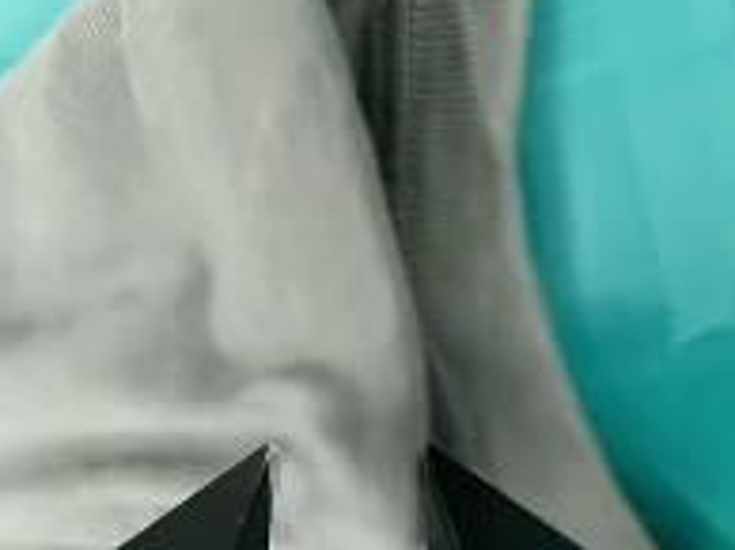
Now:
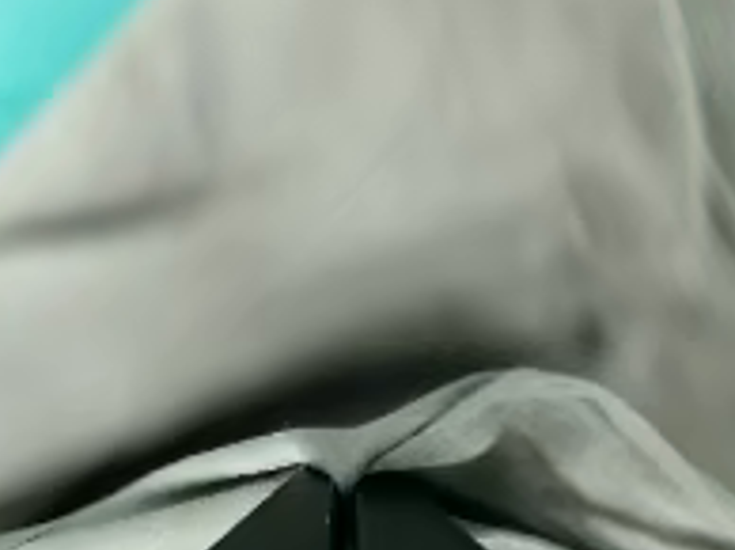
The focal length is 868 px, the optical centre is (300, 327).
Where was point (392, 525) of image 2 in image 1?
on the gripper
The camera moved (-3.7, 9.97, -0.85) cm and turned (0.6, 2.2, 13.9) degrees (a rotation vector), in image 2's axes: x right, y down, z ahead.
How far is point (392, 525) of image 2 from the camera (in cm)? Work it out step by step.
Same point in image 1: it moves with the camera, so can't triangulate
Depth: about 15.0 cm
